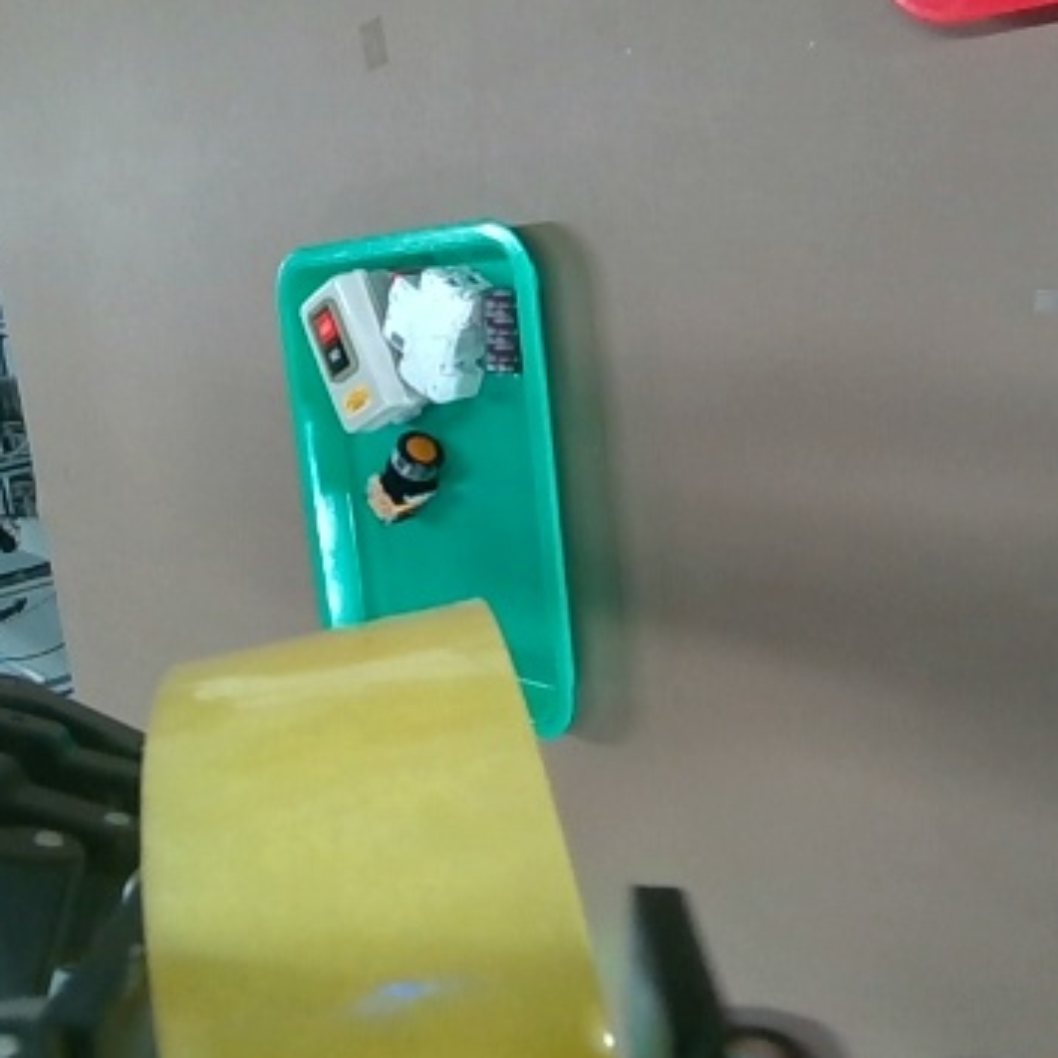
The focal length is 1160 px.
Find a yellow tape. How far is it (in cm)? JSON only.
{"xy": [384, 1038], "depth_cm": 12.4}
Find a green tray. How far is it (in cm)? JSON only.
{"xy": [482, 539], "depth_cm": 79.5}
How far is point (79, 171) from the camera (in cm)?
111.2
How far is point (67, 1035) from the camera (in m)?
0.119
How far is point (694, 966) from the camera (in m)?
0.133
